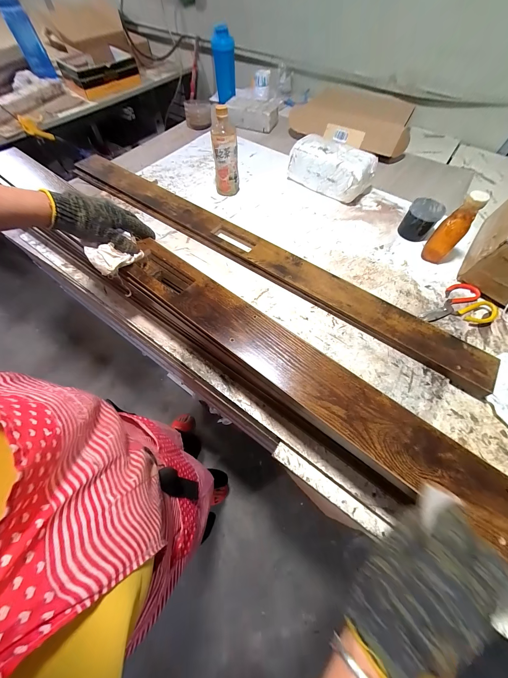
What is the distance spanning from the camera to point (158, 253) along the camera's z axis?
17.70 inches

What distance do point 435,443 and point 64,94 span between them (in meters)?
2.351

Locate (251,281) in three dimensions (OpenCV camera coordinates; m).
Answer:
(-0.006, -0.141, 0.579)

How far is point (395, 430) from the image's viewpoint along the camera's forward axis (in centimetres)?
30.1

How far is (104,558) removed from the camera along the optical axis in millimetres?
172

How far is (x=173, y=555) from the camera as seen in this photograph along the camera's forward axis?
1.165 ft

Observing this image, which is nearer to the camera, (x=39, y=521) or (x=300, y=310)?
(x=39, y=521)

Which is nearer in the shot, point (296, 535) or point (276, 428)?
point (276, 428)

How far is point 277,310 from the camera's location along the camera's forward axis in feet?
1.774

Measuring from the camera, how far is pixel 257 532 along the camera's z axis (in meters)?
1.077

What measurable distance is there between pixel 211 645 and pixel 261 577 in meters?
0.271

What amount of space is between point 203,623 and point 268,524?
16.69 inches

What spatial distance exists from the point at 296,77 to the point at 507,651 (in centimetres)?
260.3

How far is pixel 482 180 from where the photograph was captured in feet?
2.685

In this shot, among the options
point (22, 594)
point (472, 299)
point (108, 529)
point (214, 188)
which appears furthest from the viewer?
point (214, 188)

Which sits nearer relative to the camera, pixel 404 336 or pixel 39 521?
pixel 39 521

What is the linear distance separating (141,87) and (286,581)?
265.6 centimetres

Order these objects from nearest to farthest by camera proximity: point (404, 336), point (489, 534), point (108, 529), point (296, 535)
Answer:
1. point (108, 529)
2. point (489, 534)
3. point (404, 336)
4. point (296, 535)

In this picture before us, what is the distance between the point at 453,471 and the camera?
0.281 m

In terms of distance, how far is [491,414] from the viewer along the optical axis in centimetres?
45.1

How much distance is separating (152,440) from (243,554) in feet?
3.411

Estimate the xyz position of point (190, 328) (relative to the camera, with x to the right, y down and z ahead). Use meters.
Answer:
(-0.110, -0.017, 0.403)

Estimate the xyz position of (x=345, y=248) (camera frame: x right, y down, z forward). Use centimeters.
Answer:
(25.3, -24.9, 64.6)
